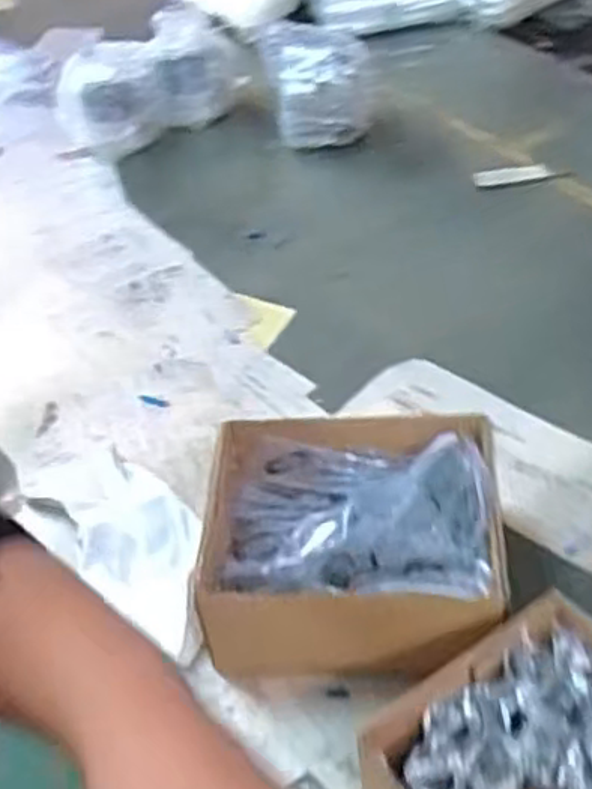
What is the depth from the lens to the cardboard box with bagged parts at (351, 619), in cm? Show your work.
Opposite edges: (198, 552), (505, 552)
Real size across the line of sight ~ 20.0 cm
Size in the image = 505 - 198 = 307 px
Focal length ~ 940 px
Distance from the camera = focal length * real size / size in the image = 940 * 20.0 / 307 = 61.2 cm
